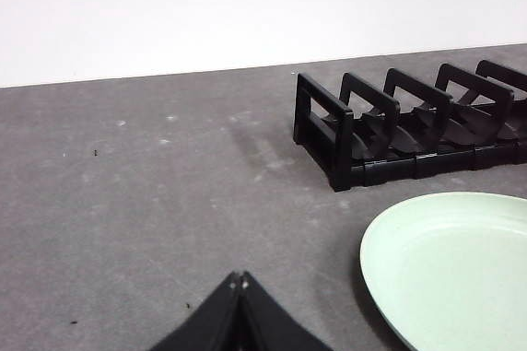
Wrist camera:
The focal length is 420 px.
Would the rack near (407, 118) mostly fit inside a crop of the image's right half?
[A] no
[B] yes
[B] yes
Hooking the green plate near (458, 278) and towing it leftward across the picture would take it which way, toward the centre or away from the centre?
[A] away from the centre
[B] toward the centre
[B] toward the centre
